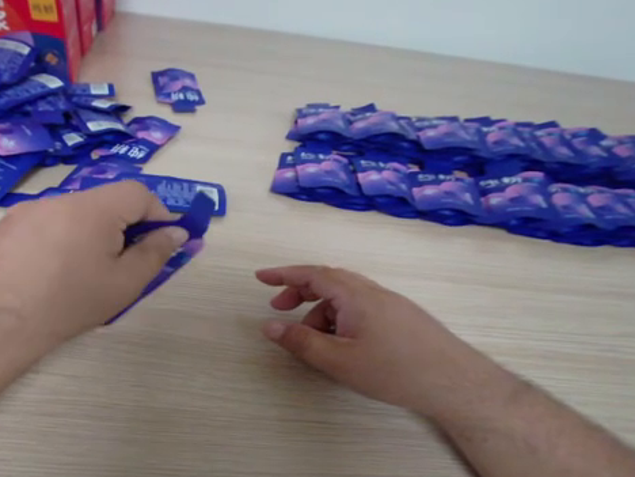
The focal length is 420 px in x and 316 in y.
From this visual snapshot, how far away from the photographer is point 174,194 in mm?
395

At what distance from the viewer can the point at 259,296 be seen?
33.6 centimetres

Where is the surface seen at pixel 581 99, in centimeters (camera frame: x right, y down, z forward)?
(43.5, -31.1, 99.7)

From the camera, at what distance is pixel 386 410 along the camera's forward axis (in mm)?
291

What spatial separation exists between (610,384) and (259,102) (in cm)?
55.9

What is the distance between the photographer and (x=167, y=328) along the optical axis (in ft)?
0.935

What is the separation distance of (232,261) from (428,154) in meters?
0.338

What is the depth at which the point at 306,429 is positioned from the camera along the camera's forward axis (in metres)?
0.260

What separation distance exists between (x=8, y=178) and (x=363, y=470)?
418mm

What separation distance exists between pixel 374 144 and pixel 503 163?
0.144 m

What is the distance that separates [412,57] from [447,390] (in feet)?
2.724

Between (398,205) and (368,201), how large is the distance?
3.2cm

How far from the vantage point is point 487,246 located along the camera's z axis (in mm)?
494

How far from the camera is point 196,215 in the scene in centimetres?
24.4

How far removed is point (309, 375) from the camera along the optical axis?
293mm

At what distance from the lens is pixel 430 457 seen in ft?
0.898

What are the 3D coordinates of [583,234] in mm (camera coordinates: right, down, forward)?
(248, 3, 525)

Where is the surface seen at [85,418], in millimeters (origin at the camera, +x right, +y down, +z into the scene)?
(-136, 144, 211)
